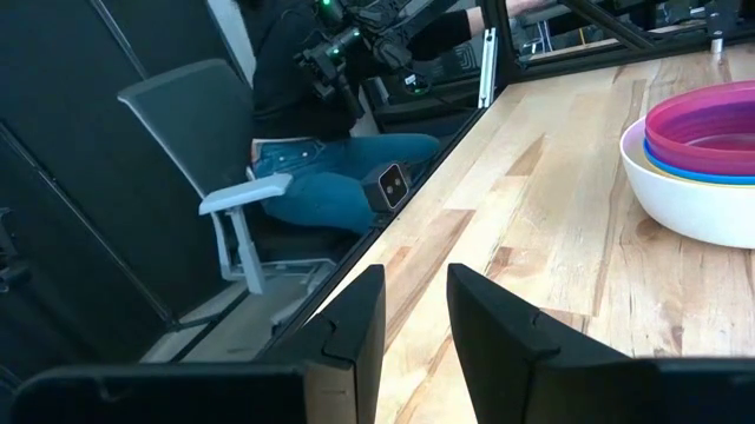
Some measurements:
(1) How far forward must the end effector still travel before its fingertips come level with the blue bowl located at (x=667, y=169) (mm)?
Solution: 169 mm
(2) How far forward must the end effector still travel before its fingertips come level with the white bowl located at (x=706, y=211) (mm)?
Solution: 138 mm
(3) How far forward must the end effector still travel before its fingertips come level with the pink bowl located at (x=701, y=123) (mm)?
Solution: 227 mm
(4) so is the pink bowl located at (x=701, y=123) left of the tool tip or what
True or false?
Solution: false
(5) Would the gripper have to move left or right to meet the blue bowl located at (x=667, y=169)?
Solution: right
